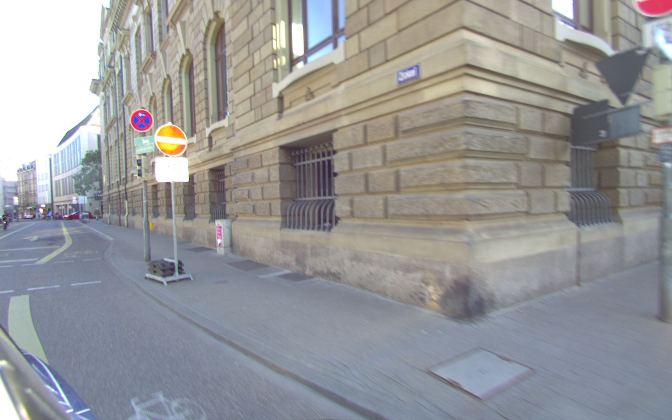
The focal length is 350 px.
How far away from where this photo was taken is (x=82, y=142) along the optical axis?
69.5 meters

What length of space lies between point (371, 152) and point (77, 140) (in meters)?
88.1

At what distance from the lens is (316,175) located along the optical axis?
829cm

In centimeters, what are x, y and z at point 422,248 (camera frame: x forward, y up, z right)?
(467, -51, 122)

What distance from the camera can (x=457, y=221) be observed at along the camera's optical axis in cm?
440

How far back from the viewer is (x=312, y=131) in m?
6.89

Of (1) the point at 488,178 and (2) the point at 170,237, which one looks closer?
(1) the point at 488,178

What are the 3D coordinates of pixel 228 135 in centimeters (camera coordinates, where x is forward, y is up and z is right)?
(1080, 219, -318)

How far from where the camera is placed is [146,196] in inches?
894

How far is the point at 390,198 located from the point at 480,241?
59.6 inches

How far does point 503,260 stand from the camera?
172 inches

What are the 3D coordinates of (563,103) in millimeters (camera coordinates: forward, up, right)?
(5483, 1604, 3649)

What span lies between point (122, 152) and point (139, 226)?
10.2 m

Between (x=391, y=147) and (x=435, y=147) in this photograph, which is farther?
(x=391, y=147)

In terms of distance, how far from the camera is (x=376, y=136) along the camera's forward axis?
5.40m

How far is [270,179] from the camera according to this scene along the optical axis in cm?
816

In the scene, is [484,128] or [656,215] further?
[656,215]

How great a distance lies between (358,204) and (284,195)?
263 cm

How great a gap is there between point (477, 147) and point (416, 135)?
923mm

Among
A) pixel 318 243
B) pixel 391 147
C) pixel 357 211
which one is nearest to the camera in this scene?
pixel 391 147

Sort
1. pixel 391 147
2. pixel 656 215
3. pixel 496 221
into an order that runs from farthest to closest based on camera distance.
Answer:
pixel 656 215
pixel 391 147
pixel 496 221

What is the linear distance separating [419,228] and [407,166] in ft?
2.89

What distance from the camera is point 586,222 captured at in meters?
6.03
